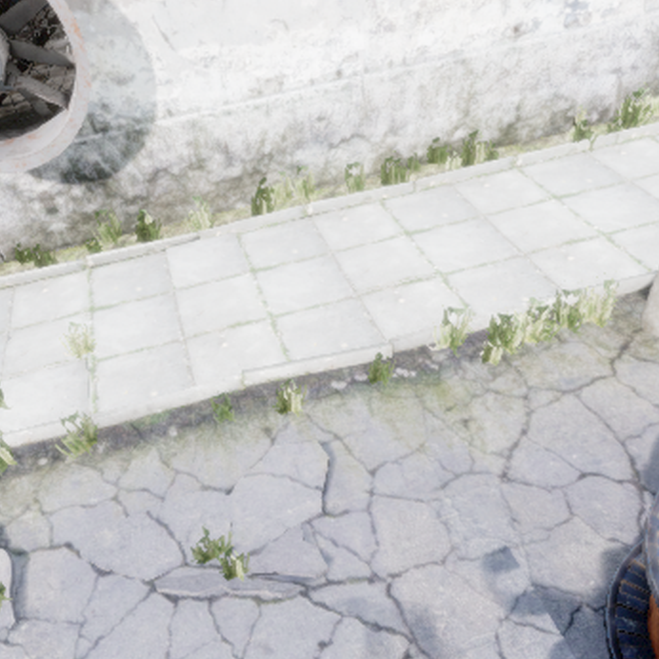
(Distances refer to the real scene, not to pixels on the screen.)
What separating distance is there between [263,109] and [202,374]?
12.9 feet

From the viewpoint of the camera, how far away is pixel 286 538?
4.54m

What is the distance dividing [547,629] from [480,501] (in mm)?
1078

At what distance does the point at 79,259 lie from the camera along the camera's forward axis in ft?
26.0

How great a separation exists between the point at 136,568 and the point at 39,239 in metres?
5.55

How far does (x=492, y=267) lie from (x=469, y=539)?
145 inches

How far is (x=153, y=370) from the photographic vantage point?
6268 mm

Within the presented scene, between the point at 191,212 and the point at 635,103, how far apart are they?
6.51m

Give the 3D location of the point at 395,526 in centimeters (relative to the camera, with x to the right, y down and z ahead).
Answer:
(50, 154, 459)

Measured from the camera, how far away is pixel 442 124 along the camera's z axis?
30.4 ft

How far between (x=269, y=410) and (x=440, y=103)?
547 centimetres

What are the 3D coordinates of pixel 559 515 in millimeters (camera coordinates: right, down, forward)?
(1722, 1427, 4600)

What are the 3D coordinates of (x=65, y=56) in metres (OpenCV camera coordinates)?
(-3.13, -3.14, 7.53)

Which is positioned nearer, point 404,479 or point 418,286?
point 404,479

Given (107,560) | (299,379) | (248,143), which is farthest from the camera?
(248,143)

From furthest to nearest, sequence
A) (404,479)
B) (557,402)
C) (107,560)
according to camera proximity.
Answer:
(557,402) > (404,479) > (107,560)

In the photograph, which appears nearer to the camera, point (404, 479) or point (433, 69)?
point (404, 479)

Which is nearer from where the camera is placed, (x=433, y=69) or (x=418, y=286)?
(x=418, y=286)

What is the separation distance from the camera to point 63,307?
733cm

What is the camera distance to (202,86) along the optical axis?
313 inches

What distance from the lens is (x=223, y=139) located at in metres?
8.39

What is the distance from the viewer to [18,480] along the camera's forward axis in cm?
516

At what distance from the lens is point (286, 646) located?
152 inches
